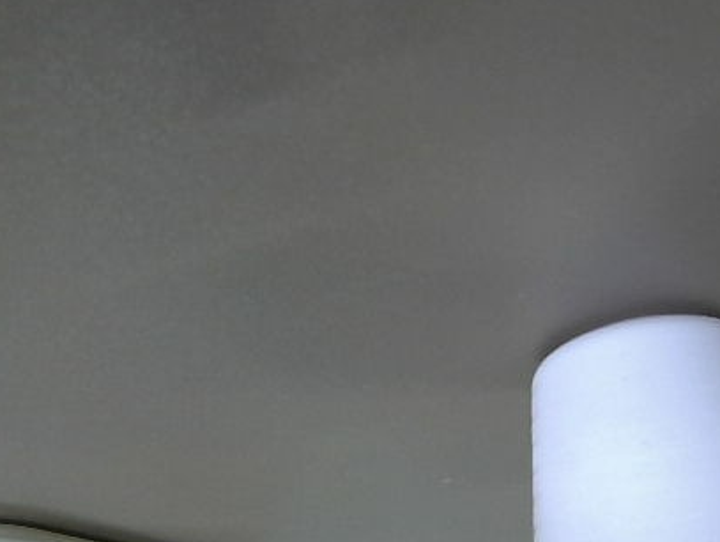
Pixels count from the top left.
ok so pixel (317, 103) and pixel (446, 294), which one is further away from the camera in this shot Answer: Pixel (446, 294)
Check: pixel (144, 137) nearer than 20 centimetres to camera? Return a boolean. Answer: True
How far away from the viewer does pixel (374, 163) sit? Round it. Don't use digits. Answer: Fourteen centimetres
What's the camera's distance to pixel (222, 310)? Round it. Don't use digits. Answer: Eighteen centimetres
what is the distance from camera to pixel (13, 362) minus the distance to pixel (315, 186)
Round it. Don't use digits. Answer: Five centimetres
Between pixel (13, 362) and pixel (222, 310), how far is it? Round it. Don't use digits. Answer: Five centimetres
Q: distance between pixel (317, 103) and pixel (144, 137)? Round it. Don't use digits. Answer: Three centimetres
